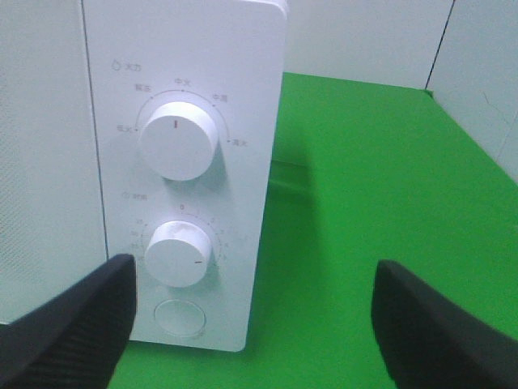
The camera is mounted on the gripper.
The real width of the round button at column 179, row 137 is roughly 1.4 inches.
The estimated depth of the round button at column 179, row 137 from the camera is 7.7 inches.
